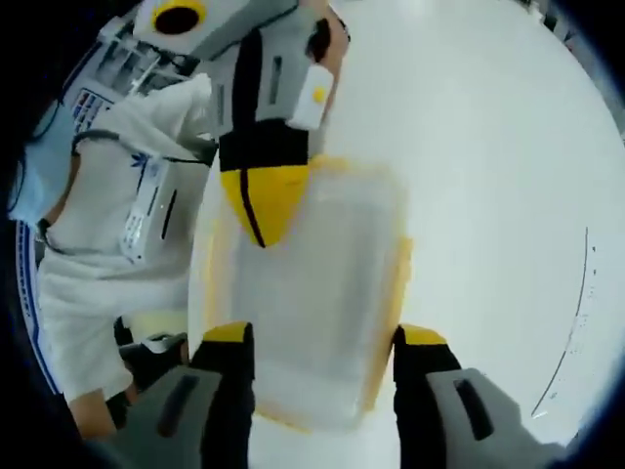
How long would a straight line from the point at (231, 344) to the box at (316, 293) be? Answer in inches.
Answer: 5.3 in
How distant is the point at (430, 164) from the point at (262, 208)? Answer in inches.
Answer: 6.8 in
Calculate the distance from the point at (327, 296) to the point at (479, 341). Answer in inches.
Answer: 6.9 in
Which is further into the scene, the point at (262, 208) or the box at (316, 293)?
Answer: the box at (316, 293)
distance the point at (352, 281) and the point at (374, 190)
Answer in inches.
Answer: 3.7 in
How far is the point at (231, 344) from me, looking through this camera? Answer in inches.
Answer: 2.9 in
Guess how far the point at (430, 164) is from the lens. Answer in inches.
Answer: 7.2 in
